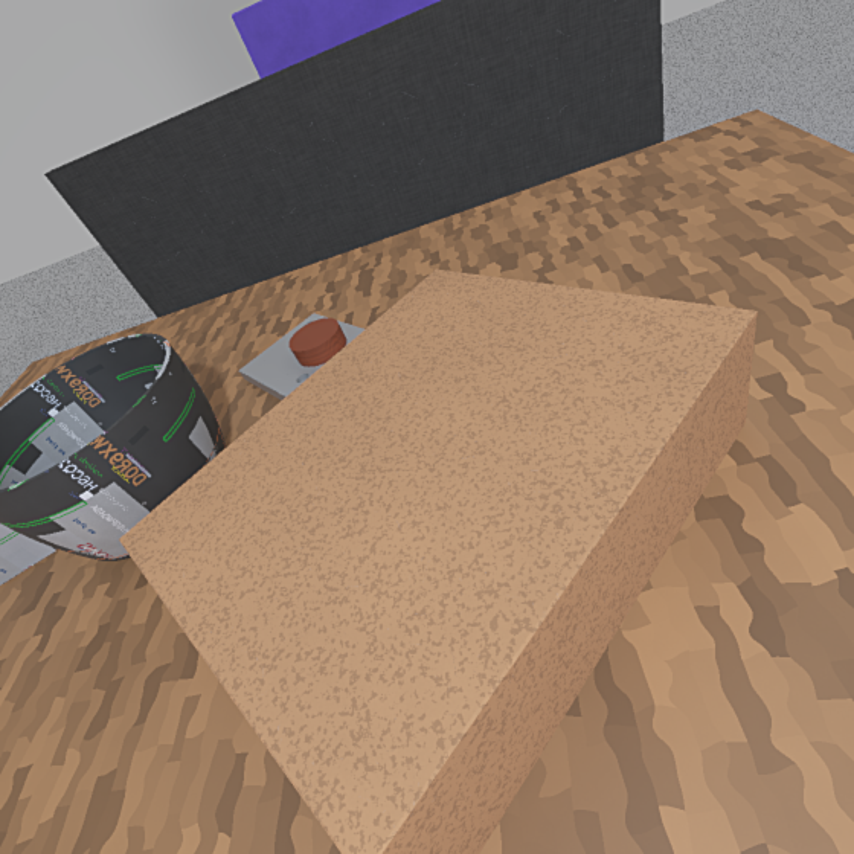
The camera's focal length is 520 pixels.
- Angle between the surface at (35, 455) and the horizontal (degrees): 83
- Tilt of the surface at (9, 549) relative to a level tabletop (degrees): 90
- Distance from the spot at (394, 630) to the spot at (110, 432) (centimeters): 21.3
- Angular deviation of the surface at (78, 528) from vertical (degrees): 8
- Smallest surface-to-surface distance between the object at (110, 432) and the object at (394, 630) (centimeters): 5.7
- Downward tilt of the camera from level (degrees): 40
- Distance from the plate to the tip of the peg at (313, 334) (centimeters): 1.6
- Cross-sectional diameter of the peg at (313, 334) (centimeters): 4.5
